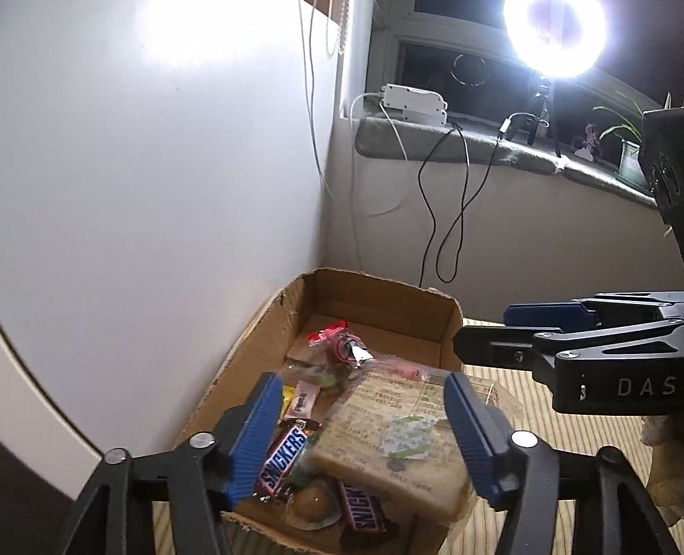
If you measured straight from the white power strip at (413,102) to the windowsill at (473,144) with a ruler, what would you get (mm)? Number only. 157
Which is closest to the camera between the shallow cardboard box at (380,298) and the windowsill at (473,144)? shallow cardboard box
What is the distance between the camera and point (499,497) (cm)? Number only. 5.5
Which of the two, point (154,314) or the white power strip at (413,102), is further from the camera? white power strip at (413,102)
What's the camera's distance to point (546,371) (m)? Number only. 0.091
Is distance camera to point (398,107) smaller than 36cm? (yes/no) no
